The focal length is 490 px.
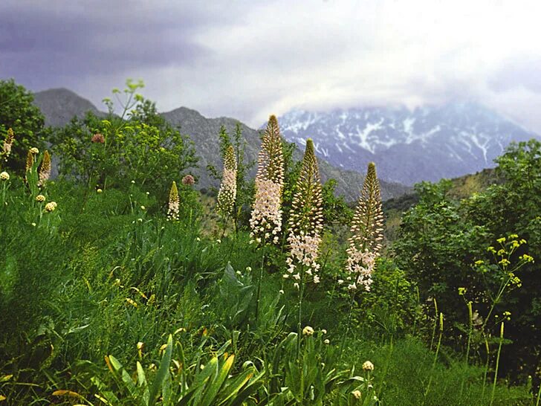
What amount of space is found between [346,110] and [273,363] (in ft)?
104

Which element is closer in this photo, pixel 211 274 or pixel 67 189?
pixel 211 274

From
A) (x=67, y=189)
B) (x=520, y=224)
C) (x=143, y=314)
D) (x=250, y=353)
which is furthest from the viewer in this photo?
(x=520, y=224)

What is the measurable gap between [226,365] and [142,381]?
17.3 inches

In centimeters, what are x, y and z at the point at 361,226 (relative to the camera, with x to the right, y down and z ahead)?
(70, 18, 374)

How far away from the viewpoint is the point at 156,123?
13.2 m

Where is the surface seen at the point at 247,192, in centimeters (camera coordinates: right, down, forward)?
(-43, -20, 903)

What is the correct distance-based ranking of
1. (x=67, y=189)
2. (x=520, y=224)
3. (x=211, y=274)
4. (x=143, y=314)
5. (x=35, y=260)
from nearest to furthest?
1. (x=35, y=260)
2. (x=143, y=314)
3. (x=211, y=274)
4. (x=67, y=189)
5. (x=520, y=224)

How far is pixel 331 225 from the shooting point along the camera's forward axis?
9004 mm

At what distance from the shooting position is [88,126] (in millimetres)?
11014

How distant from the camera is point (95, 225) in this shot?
4.09m

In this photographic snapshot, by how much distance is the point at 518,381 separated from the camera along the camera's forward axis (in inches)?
290

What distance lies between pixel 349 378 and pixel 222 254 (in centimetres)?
218

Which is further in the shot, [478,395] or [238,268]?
[238,268]

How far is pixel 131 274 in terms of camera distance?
11.6 feet

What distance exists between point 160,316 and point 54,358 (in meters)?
0.71

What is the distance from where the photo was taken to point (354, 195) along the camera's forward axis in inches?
348

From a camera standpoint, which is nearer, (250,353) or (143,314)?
(143,314)

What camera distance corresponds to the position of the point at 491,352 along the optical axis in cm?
657

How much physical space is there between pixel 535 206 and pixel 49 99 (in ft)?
23.2

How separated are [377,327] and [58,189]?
3.97 m

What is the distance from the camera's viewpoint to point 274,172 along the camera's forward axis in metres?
3.98

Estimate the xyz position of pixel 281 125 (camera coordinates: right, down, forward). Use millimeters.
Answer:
(92, -661, 4155)
